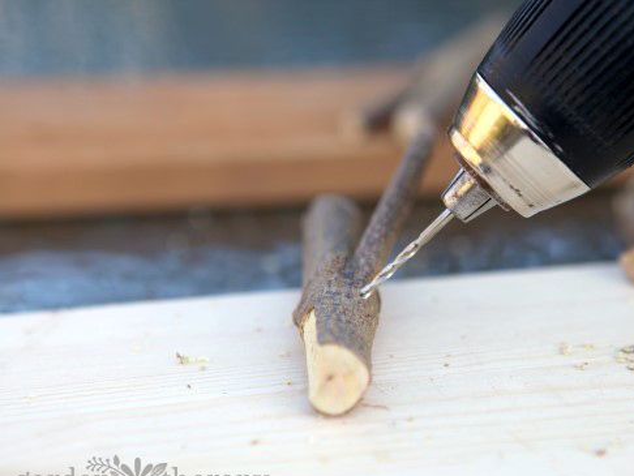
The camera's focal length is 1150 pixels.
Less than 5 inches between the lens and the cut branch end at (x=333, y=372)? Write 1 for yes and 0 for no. 0
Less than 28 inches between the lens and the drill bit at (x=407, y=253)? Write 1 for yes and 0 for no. 1
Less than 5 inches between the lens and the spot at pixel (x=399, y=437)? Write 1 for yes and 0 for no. 0
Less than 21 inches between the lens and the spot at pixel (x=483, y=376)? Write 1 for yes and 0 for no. 1
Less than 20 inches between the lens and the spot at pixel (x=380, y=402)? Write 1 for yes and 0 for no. 1
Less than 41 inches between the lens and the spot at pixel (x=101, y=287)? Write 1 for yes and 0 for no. 1
